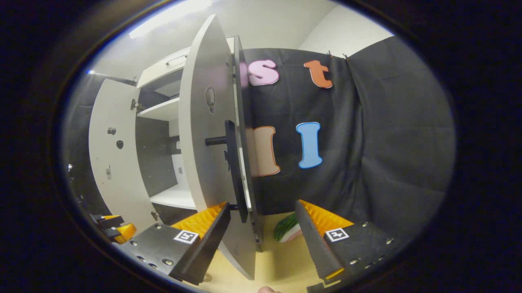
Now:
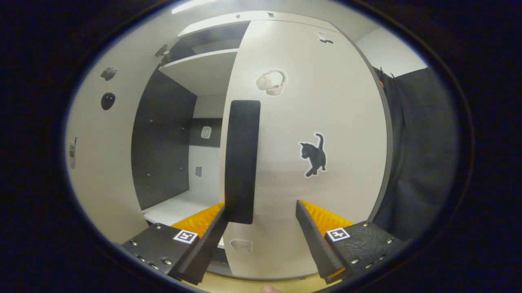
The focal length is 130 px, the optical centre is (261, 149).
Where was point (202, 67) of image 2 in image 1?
[161, 108]
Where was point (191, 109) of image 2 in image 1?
[167, 131]
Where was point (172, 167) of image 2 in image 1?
[163, 170]
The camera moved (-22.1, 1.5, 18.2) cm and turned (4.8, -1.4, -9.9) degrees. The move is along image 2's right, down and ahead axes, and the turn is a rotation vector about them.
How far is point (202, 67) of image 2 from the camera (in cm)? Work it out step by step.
Match in image 1: (161, 108)
Lens distortion: too large to triangulate
Depth by eye ≈ 25.6 cm
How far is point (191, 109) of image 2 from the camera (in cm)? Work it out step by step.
Match in image 1: (167, 131)
Lens distortion: too large to triangulate
Depth by eye ≈ 42.0 cm
